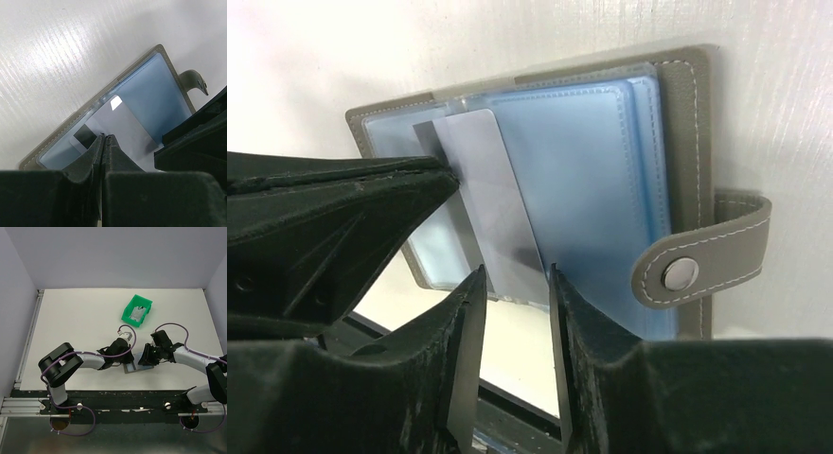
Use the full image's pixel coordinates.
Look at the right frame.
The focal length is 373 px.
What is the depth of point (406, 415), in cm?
5.6
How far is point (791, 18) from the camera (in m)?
0.082
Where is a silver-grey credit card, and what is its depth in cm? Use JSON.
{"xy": [488, 180], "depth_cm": 14.7}
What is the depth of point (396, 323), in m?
0.290
